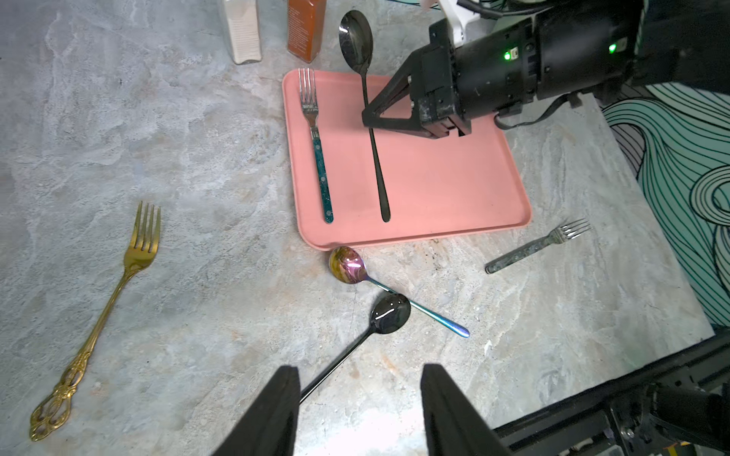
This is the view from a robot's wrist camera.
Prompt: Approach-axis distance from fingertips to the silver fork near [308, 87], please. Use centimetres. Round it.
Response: Approximately 37 cm.

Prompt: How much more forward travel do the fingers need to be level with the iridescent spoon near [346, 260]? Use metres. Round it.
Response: That'd be 0.19 m.

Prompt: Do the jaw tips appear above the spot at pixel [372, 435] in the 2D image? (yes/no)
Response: Yes.

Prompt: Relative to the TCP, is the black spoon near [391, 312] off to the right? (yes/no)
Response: Yes.

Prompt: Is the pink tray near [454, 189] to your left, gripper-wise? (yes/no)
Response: No.

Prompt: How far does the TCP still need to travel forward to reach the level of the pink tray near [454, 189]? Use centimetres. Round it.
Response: Looks like 33 cm.

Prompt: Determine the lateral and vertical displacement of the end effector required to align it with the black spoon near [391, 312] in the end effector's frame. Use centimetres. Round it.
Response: Aligning the claw with the black spoon near [391, 312] in the gripper's frame takes 4 cm to the right and 13 cm down.

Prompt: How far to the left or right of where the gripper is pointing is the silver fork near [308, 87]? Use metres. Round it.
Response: 0.08 m to the left or so.

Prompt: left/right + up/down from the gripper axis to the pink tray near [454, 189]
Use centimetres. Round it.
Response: The sideways and vertical offset from the gripper's axis to the pink tray near [454, 189] is 15 cm to the right and 4 cm down.

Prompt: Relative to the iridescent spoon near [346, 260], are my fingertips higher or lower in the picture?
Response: In the picture, the fingertips appear lower than the iridescent spoon near [346, 260].

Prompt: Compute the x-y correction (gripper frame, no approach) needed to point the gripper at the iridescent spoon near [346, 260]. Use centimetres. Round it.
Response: Go 2 cm to the left and 8 cm down.

